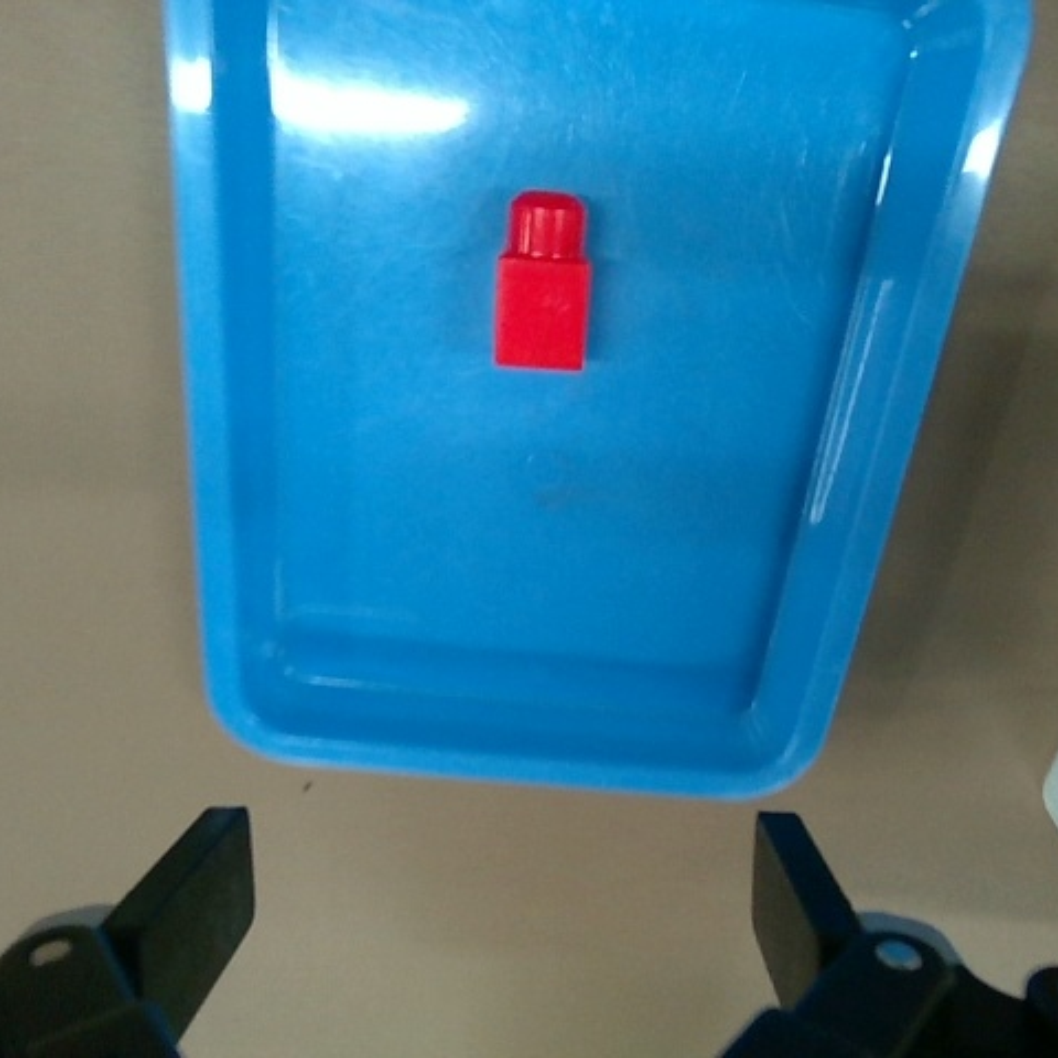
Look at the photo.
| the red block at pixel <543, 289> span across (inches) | 1.2 |
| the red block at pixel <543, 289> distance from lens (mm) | 281 |
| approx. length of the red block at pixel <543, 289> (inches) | 2.2 |
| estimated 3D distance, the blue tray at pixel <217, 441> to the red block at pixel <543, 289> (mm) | 130 |
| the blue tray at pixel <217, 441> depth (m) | 0.307 |
